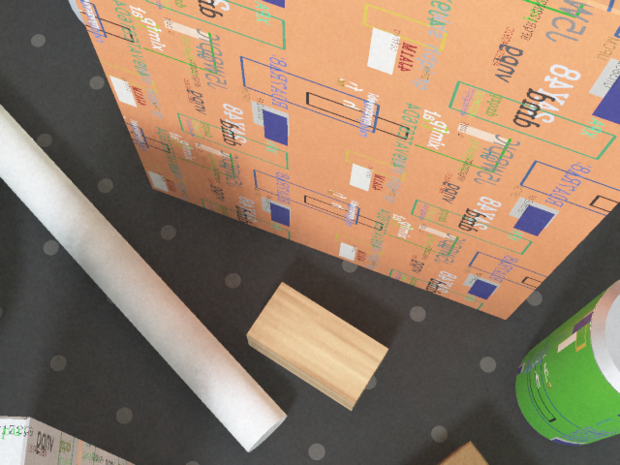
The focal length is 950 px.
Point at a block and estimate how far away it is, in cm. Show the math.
Position in the image: (316, 346)
Edge pixels: (262, 311), (369, 379)
Apparent size = √((369 − 262)² + (379 − 311)²) = 127 px
Actual size ≈ 6.0 cm
Depth = focal length × actual size ÷ apparent size = 950 × 6.0 ÷ 127 = 44.9 cm
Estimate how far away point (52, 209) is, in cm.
47.1
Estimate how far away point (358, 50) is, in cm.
28.4
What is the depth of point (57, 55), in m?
0.525
